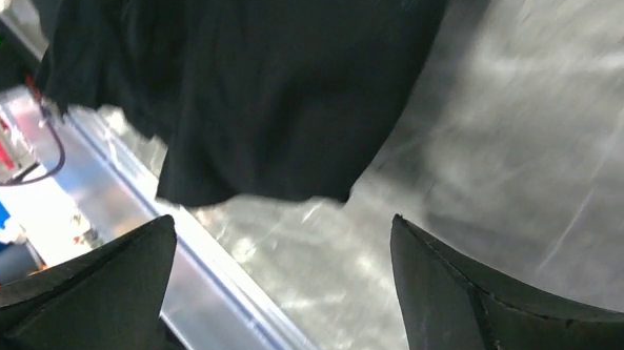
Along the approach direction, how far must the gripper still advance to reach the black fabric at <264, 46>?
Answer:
Close to 1.5 inches.
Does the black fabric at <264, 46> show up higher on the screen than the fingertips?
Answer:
Yes.
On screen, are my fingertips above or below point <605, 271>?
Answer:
In the camera image, the fingertips are above point <605, 271>.
